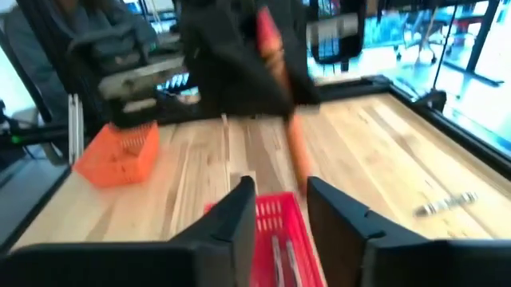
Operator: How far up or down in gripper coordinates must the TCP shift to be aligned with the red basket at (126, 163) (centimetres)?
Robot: Down by 12.2 cm
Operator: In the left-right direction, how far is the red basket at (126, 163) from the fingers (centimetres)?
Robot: Left by 23.2 cm
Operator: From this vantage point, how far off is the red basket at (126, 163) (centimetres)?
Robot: ~42.1 cm
